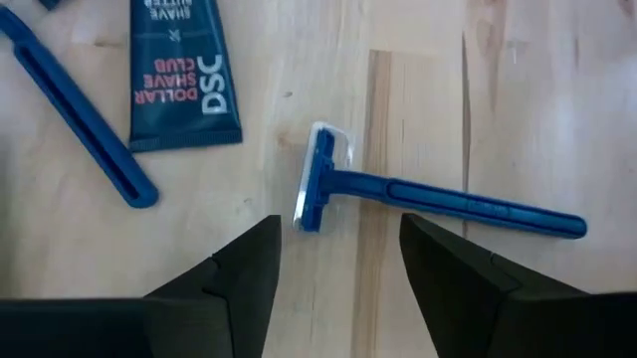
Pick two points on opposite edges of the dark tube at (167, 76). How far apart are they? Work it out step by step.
Physical size ≈ 4.0 cm
Edge pixels: (130, 76), (231, 76)
Size in the image = 231 − 130 = 101 px
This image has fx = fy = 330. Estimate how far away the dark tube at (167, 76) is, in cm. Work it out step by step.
Distance from the camera = focal length × physical size ÷ size in the image = 330 × 4.0 ÷ 101 = 13.1 cm
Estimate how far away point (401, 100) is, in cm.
14.3
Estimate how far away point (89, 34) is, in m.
0.141
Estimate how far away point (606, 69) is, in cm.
15.2
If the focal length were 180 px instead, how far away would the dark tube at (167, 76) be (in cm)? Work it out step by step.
Distance from the camera = focal length × physical size ÷ size in the image = 180 × 4.0 ÷ 101 = 7.1 cm
